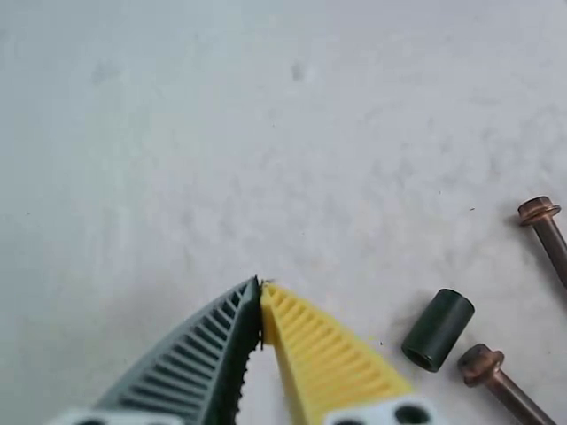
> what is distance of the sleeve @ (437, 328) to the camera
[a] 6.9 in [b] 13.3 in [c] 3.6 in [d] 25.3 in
a
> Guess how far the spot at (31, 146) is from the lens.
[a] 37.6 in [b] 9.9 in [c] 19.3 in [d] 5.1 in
b
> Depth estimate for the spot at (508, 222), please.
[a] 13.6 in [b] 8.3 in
b
